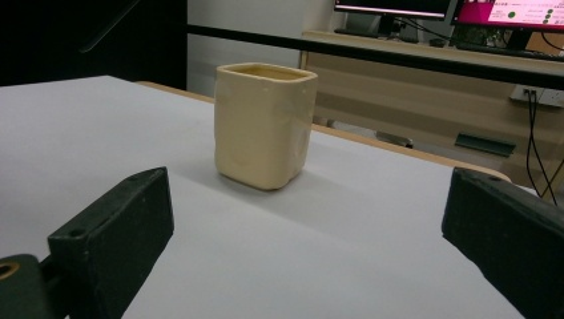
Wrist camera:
Question: How far back from the lens is the wooden desk at 427,87?
Answer: Its depth is about 50.8 inches.

Question: Identify the one closer to the camera: the cream square cup at 264,133 or the surface at 471,36.
Answer: I'd say the cream square cup at 264,133.

Question: What is the range offset of the surface at 459,142 behind the surface at 41,222?
Answer: Around 42.9 inches, I think.

